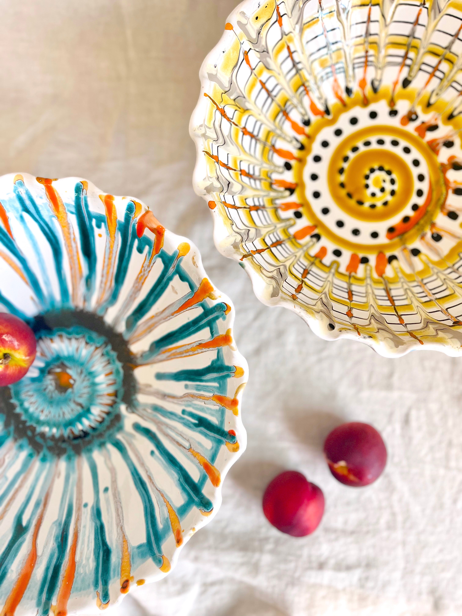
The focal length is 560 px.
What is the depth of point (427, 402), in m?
0.510
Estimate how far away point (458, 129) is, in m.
0.499
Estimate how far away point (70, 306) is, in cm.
49.7
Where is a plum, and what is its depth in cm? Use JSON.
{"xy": [355, 453], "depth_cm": 47.4}
